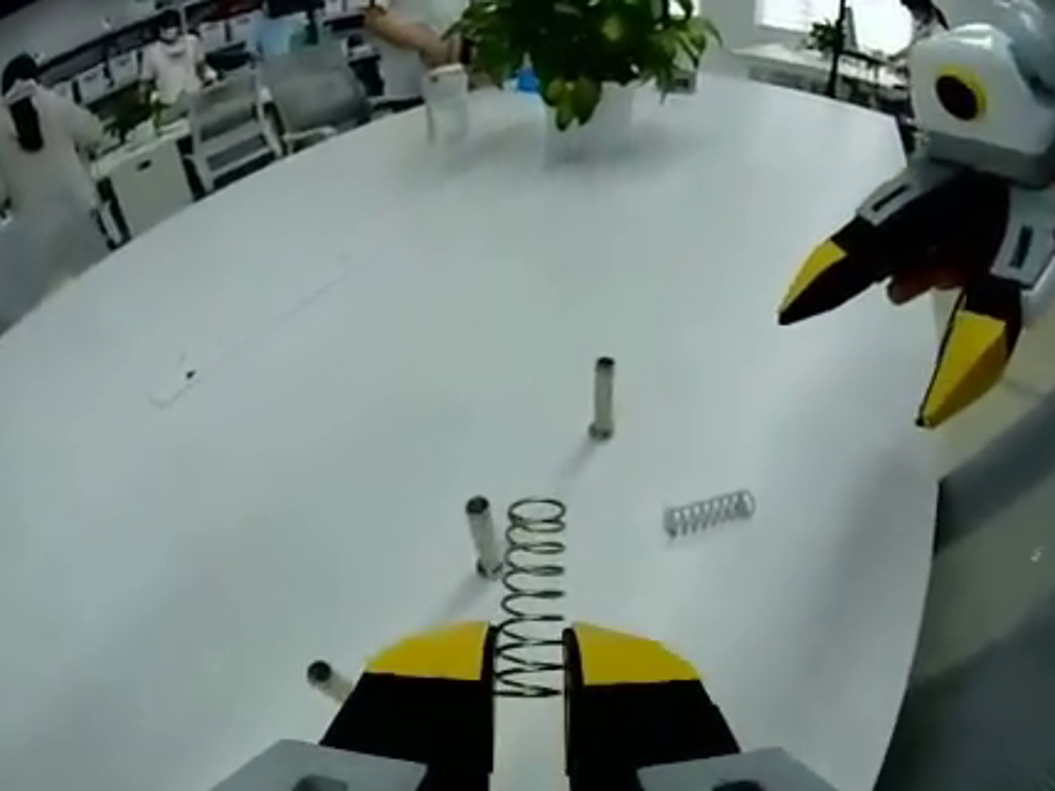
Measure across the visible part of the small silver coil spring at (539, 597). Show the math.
Physical size: about 3.0 cm
Endpoints: (504, 597), (564, 598)
Size in pixels = sqrt((564 - 504)^2 + (598 - 597)^2) = 60 px
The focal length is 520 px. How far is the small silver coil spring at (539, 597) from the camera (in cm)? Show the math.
Distance from the camera = focal length * physical size / size in pixels = 520 * 3.0 / 60 = 26.0 cm
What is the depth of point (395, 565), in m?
0.267
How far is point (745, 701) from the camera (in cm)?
19.8
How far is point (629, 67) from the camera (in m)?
0.641
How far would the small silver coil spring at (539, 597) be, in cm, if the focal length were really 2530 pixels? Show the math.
Distance from the camera = focal length * physical size / size in pixels = 2530 * 3.0 / 60 = 126.5 cm
